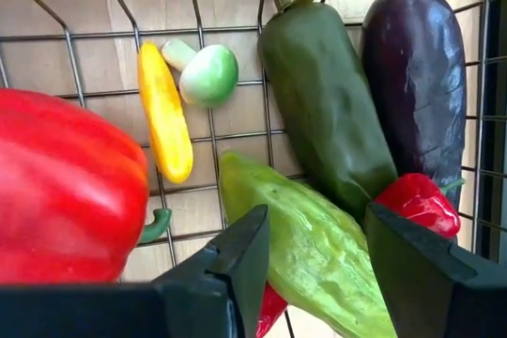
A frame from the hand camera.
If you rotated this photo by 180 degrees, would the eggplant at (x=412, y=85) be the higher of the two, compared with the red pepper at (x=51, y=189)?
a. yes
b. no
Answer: b
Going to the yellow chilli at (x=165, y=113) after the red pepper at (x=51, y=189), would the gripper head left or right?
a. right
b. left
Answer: a
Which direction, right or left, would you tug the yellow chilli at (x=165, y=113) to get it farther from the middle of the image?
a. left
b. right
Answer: a
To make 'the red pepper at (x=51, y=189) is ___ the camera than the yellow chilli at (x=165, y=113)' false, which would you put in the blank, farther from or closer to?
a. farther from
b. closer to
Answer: a
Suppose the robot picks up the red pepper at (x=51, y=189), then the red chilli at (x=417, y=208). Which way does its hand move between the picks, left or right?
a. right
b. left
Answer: a
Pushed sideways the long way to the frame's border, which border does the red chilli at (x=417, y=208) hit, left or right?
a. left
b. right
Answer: a
